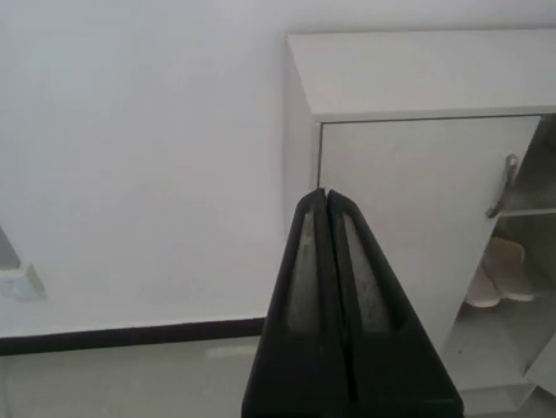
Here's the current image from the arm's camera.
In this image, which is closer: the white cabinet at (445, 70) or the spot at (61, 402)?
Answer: The white cabinet at (445, 70).
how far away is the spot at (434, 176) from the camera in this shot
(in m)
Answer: Approx. 0.529 metres.
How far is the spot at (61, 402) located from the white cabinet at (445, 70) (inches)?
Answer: Approx. 44.2 inches.
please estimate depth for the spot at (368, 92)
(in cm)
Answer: Approx. 49.9 centimetres.
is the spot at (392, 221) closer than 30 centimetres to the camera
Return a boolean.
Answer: False
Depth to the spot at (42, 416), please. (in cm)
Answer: Approx. 101.1 centimetres.
